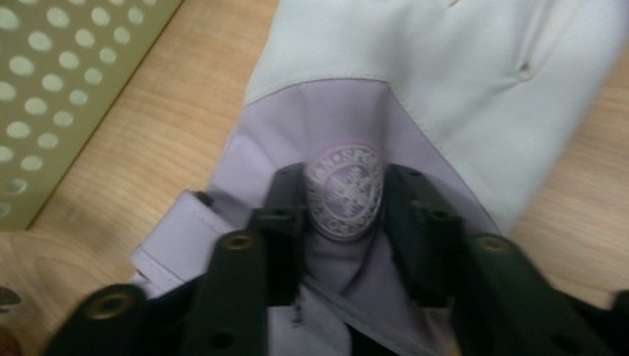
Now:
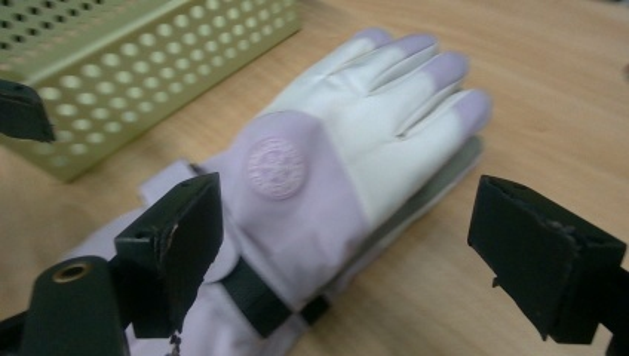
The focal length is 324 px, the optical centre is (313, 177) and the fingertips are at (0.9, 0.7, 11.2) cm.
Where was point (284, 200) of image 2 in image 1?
[367, 237]
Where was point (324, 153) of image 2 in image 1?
[399, 136]
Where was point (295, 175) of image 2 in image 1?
[374, 190]
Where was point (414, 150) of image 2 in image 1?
[554, 88]
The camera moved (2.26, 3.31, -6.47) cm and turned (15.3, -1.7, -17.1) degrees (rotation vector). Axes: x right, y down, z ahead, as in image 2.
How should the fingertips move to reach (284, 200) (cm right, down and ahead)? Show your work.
Match in image 1: (367, 237)
Lens distortion: small
Corrected for the turn = (367, 237) rotated by (-15.3, 1.7, 17.1) degrees = (347, 350)
Disparity in y = 350 - 200 = 150 px
Pixels from centre = 350 - 177 = 173 px
Depth = (focal length · move down - pixels from centre · move ahead) / disparity = (324 · 3.31 - 173 · (-6.47)) / 150 = (1072.44 - (-1119.31)) / 150 = 2191.75 / 150 = 14.6 cm
Right of the camera = (x - centre x) · depth / focal length = (284 - 313) · 14.6 / 324 = -1.3 cm
Down from the camera = (y - centre y) · depth / focal length = (200 - 177) · 14.6 / 324 = 1.0 cm
Offset = (right, down, depth) - fingertips = (-1.3, 1.0, 14.6) - (0.9, 0.7, 11.2) = (-2.2, 0.3, 3.4) cm
Is that point where the fingertips would close? no
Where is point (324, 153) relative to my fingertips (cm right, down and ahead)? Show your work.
Match in image 1: (399, 136)
Lens distortion: small
Corrected for the turn = (399, 136) rotated by (-15.3, 1.7, 17.1) degrees = (406, 251)
Disparity in y = 251 - 153 = 98 px
Pixels from centre = 251 - 177 = 74 px
Depth = (focal length · move down - pixels from centre · move ahead) / disparity = (324 · 3.31 - 74 · (-6.47)) / 98 = (1072.44 - (-478.78)) / 98 = 1551.22 / 98 = 15.8 cm
Right of the camera = (x - centre x) · depth / focal length = (324 - 313) · 15.8 / 324 = 0.5 cm
Down from the camera = (y - centre y) · depth / focal length = (153 - 177) · 15.8 / 324 = -1.2 cm
Offset = (right, down, depth) - fingertips = (0.5, -1.2, 15.8) - (0.9, 0.7, 11.2) = (-0.4, -1.9, 4.6) cm
Is that point where the fingertips would close? no
